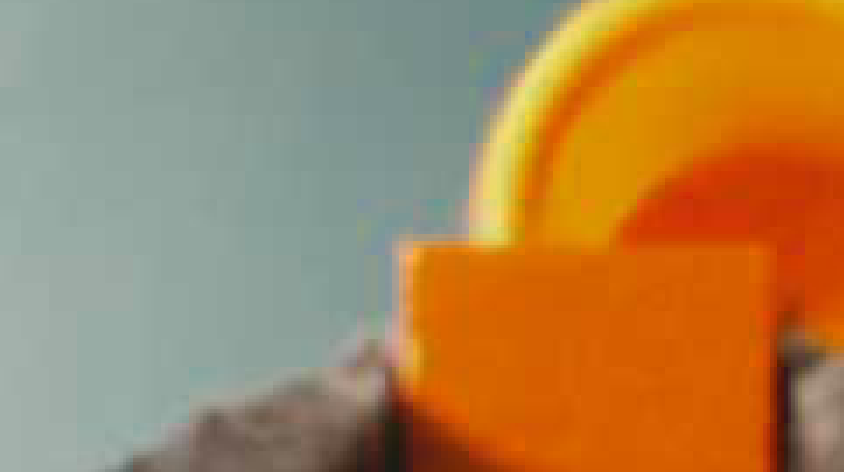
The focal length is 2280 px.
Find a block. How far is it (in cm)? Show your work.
Pixel: (586, 421)
Edge pixels: (406, 421), (774, 427)
Size in the image = sqrt((774 - 406)^2 + (427 - 421)^2) = 368 px
Actual size ≈ 2.3 cm
Distance from the camera = focal length * actual size / size in the image = 2280 * 2.3 / 368 = 14.2 cm
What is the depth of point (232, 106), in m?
0.28
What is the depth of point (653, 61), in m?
0.24
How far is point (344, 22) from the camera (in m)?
0.28
